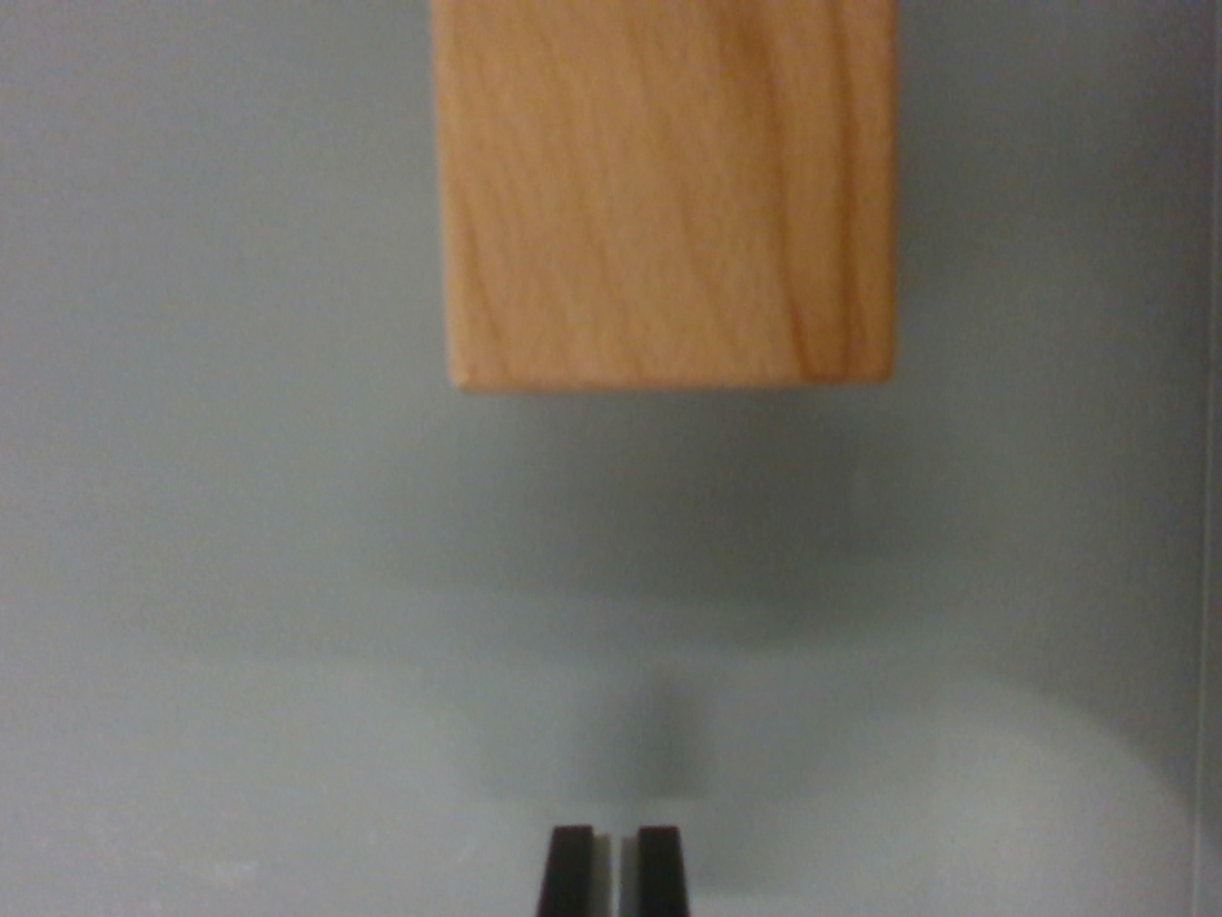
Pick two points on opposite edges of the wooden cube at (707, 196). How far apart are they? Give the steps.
Physical size ≈ 4.4 cm
Edge pixels: (442, 196), (894, 196)
Size in pixels = 894 − 442 = 452 px
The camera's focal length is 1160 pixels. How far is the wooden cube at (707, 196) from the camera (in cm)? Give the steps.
Distance from the camera = focal length × physical size ÷ size in pixels = 1160 × 4.4 ÷ 452 = 11.3 cm
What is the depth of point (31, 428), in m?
0.157
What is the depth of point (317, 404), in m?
0.156
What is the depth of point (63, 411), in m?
0.156
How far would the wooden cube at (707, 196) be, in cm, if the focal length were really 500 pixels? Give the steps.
Distance from the camera = focal length × physical size ÷ size in pixels = 500 × 4.4 ÷ 452 = 4.9 cm
